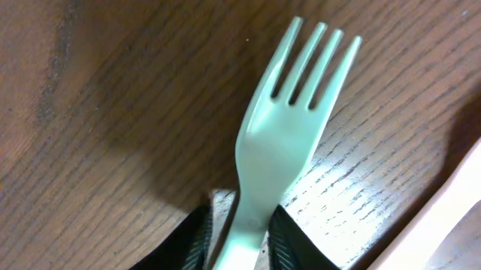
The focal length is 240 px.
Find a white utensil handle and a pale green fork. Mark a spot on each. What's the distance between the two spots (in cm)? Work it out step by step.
White utensil handle: at (443, 210), depth ≈ 9.2 cm
Pale green fork: at (289, 127), depth ≈ 7.7 cm
Gap in the image plane ≈ 6.9 cm
Depth gap = 9.2 - 7.7 = 1.5 cm
Distance = √(gap in the image plane² + depth gap²) = √(6.9² + 1.5²) = 7.1 cm
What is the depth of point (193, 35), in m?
0.075
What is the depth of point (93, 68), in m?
0.079
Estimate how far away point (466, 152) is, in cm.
8.4
